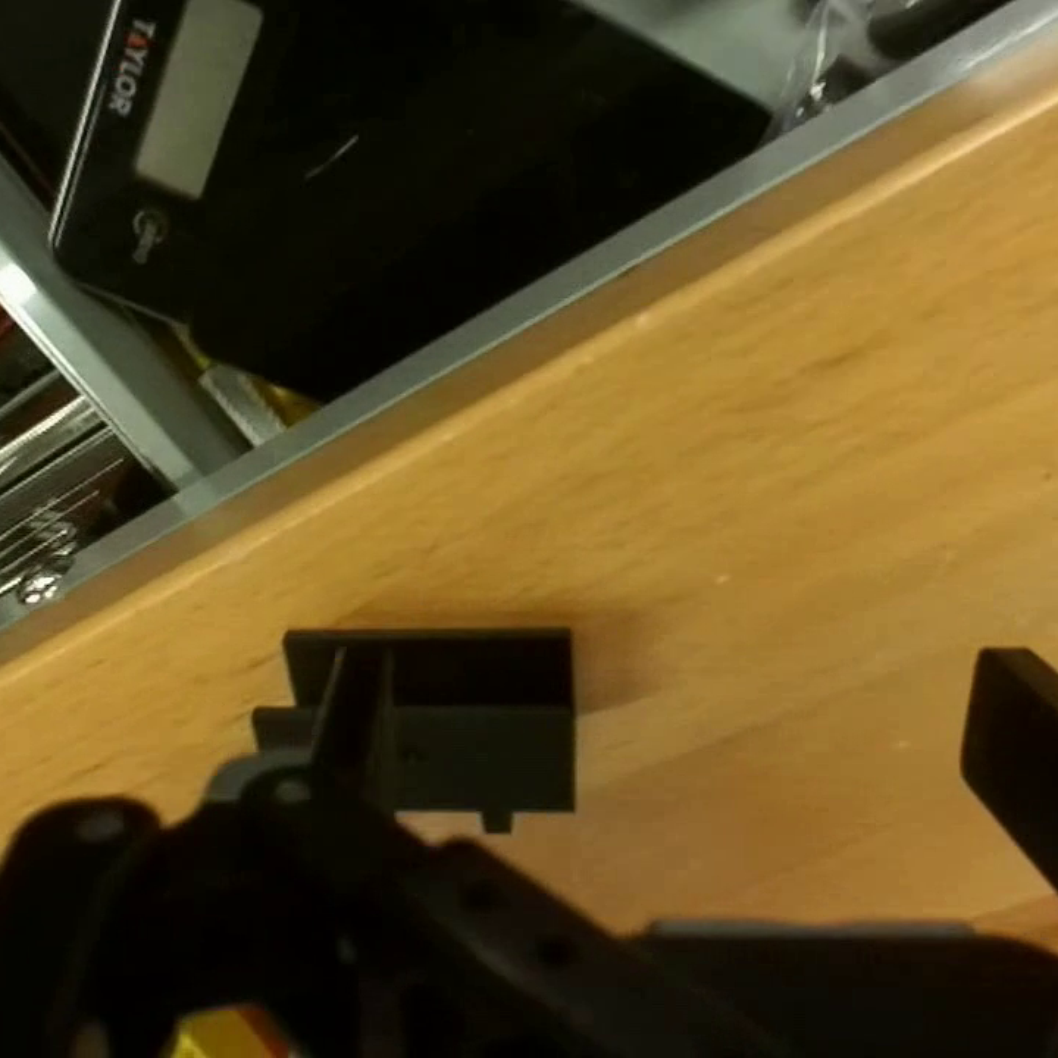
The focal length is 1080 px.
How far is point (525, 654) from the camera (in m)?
0.27
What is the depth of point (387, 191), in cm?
33.4
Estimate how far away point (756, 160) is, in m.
0.28
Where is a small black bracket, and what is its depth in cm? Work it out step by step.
Position in the image: (434, 710)
Edge pixels: (414, 631), (414, 810)
Apparent span = 810 - 631 = 179 px
Actual span ≈ 4.4 cm
Distance from the camera = focal length * actual span / apparent span = 1080 * 4.4 / 179 = 26.5 cm
